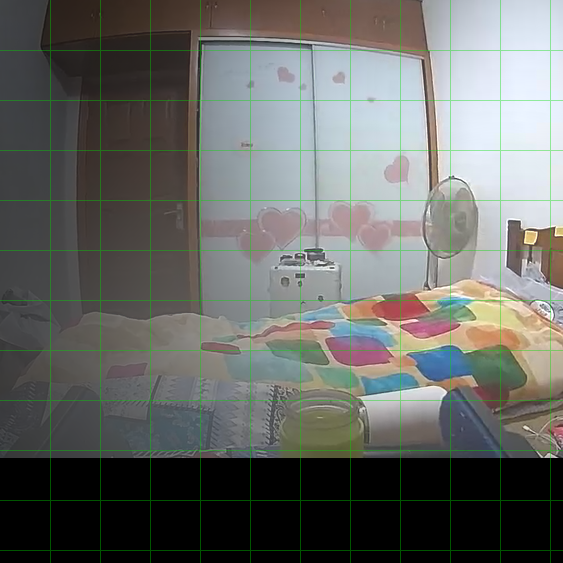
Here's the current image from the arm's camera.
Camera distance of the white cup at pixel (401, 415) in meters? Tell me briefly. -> Close to 0.46 m.
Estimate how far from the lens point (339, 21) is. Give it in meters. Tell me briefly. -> 2.40 m from the camera.
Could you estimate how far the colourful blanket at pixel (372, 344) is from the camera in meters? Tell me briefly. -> About 1.03 m.
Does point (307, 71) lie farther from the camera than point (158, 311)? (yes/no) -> No.
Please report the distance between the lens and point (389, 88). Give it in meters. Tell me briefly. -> The camera is 2.48 m from point (389, 88).
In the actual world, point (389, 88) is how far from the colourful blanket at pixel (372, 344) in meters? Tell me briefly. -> Roughly 1.95 m in a straight line.
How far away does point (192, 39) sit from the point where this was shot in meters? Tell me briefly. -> 2.27 m.
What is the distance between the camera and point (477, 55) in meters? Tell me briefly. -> Roughly 1.95 m.
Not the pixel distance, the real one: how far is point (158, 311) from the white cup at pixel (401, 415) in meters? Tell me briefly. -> The distance is about 2.67 m.
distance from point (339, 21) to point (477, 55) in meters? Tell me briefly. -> Roughly 0.92 m in a straight line.
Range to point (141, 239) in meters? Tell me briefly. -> The camera is 2.87 m from point (141, 239).
